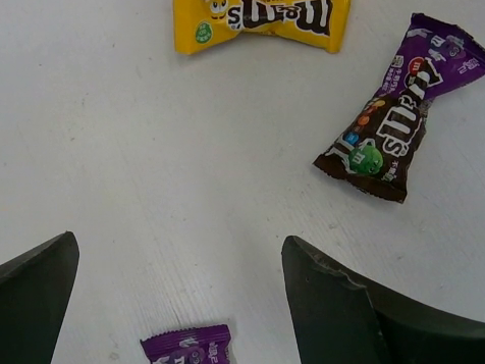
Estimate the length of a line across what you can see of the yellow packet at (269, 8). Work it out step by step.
Real size ≈ 13.1 cm
Edges: (173, 10), (348, 8)
Size in the image = √((348 − 173)² + (10 − 8)²) = 175 px
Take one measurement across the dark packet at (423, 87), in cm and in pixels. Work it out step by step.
Real size ≈ 11.4 cm
Edges: (357, 187), (463, 30)
Size in the image = √((463 − 357)² + (187 − 30)²) = 189 px
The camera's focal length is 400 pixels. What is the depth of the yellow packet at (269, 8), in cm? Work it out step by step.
Depth = focal length × real size ÷ size in the image = 400 × 13.1 ÷ 175 = 29.9 cm
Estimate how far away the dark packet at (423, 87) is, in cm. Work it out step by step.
Depth = focal length × real size ÷ size in the image = 400 × 11.4 ÷ 189 = 24.1 cm
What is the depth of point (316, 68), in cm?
30.3
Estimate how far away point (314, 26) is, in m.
0.290
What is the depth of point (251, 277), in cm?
28.4
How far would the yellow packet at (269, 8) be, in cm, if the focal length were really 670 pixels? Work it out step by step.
Depth = focal length × real size ÷ size in the image = 670 × 13.1 ÷ 175 = 50.2 cm
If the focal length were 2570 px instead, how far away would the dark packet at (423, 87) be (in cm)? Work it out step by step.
Depth = focal length × real size ÷ size in the image = 2570 × 11.4 ÷ 189 = 155.0 cm
